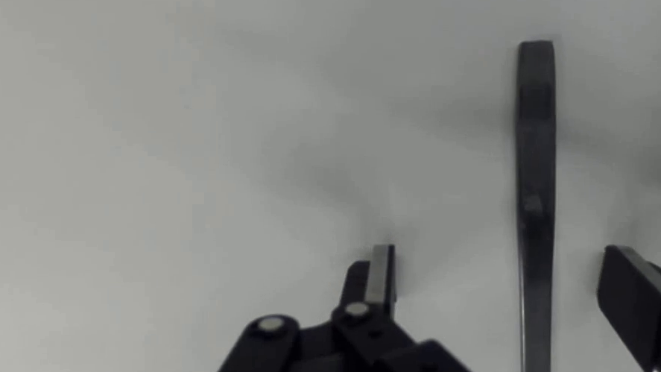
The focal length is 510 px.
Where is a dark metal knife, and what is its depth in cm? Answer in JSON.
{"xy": [537, 188], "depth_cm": 15.9}
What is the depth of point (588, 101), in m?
0.15
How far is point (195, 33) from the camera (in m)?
0.15
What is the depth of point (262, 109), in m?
0.16
